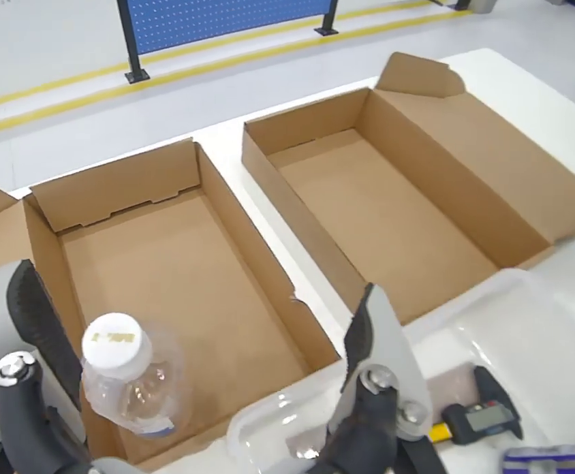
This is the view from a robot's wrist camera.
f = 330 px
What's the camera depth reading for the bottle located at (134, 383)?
Approx. 0.16 m.
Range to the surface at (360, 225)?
Approx. 0.46 m.
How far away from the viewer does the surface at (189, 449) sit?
Approx. 0.21 m.
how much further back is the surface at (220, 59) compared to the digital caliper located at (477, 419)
Approx. 1.96 m.
